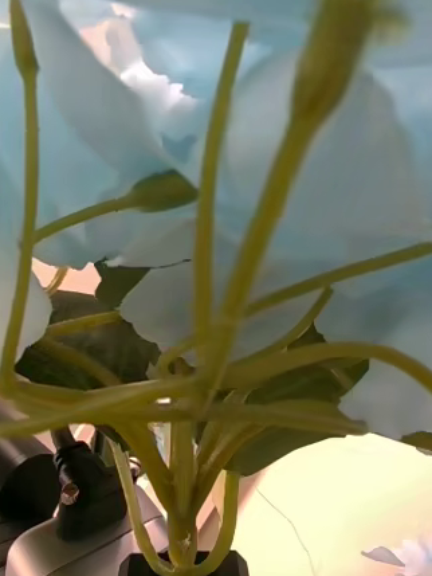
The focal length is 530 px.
1. Can you tell how far pixel (264, 556) is from the camera? Roughly is fine. Answer in a sentence.
Relative to the camera, pixel (264, 556) sits at a depth of 20 inches.
2. Between pixel (325, 466) and pixel (409, 461), how far is it? Roughly is fine. Answer in a sentence.
In the real scene, pixel (409, 461) and pixel (325, 466) are separated by 4 inches, point to point.
3. Is the camera more than 20 inches away from pixel (427, 568)?
no
4. Tell me the distance from the viewpoint to pixel (325, 466). Roughly is fine. Answer in a sentence.
Along the camera's viewing axis, pixel (325, 466) is 20 inches out.
5. Tell me the distance between the camera and pixel (313, 564). Roughly is fine. Answer in a sentence.
Pixel (313, 564) sits 18 inches from the camera.
6. Tell me how far it is between pixel (428, 467) and pixel (313, 564). Roughly is fine. Answer in a sentence.
The Euclidean distance from pixel (428, 467) to pixel (313, 564) measures 5 inches.
